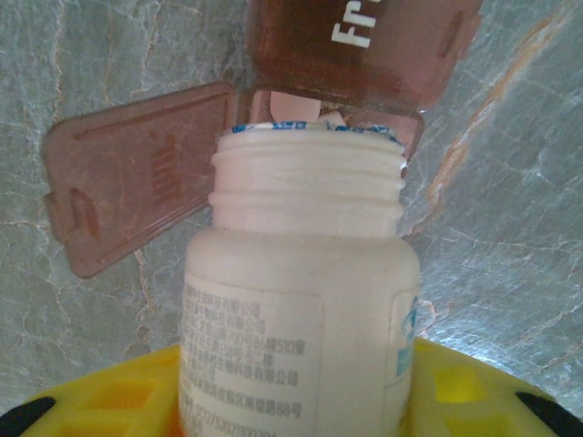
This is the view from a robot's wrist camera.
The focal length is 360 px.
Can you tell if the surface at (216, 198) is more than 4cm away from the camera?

Yes

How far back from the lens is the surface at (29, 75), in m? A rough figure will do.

0.09m

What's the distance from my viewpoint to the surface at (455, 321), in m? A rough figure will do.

0.15m

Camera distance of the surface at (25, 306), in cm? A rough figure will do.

15cm

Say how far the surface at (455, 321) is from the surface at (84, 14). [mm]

160mm

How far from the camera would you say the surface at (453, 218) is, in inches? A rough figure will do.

5in

